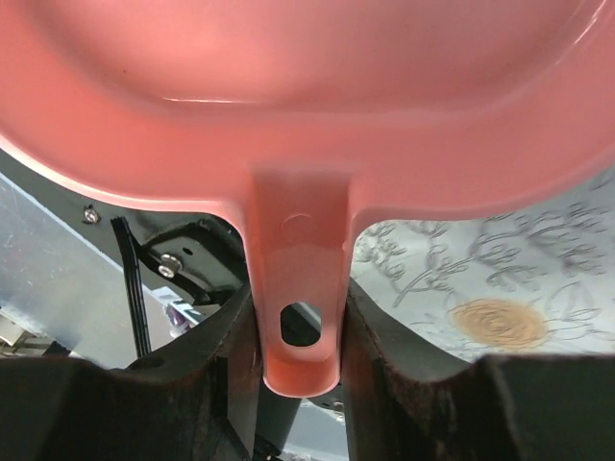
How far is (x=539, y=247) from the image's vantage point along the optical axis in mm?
145

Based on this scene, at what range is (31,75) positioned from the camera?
9.1cm

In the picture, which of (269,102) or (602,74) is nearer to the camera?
(602,74)

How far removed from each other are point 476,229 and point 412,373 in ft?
0.323

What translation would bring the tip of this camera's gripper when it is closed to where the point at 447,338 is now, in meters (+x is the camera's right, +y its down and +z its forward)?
(0.073, 0.035, 0.061)

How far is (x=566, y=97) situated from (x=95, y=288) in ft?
1.155

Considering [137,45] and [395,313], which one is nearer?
[137,45]

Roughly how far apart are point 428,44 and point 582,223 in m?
0.081

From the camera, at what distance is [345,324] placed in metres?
0.111

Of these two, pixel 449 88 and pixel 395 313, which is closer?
pixel 449 88

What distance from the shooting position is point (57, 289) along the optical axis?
0.383m

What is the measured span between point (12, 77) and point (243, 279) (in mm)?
150

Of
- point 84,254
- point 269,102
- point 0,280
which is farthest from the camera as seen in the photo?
point 0,280

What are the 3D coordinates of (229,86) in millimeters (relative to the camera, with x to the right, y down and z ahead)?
(-20, -36, 105)

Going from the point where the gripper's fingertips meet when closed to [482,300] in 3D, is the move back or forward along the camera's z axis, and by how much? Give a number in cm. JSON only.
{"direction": "forward", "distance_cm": 2.8}

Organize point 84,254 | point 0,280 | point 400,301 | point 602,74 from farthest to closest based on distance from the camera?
point 0,280, point 84,254, point 400,301, point 602,74

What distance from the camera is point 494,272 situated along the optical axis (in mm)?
162

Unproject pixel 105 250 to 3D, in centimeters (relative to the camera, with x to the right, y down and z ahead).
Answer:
(-13.2, 1.3, 26.9)

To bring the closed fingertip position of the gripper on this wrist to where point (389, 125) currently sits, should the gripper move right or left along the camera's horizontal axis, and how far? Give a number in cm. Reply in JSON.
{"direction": "right", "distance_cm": 2.2}

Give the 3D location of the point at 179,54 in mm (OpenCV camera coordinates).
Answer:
(-31, -43, 101)

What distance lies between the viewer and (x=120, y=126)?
0.101 meters

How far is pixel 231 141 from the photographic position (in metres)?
0.102

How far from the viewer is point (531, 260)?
15.1 cm

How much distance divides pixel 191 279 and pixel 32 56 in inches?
6.82

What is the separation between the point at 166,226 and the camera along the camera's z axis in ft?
0.729

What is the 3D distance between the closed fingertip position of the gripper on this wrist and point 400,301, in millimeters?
71
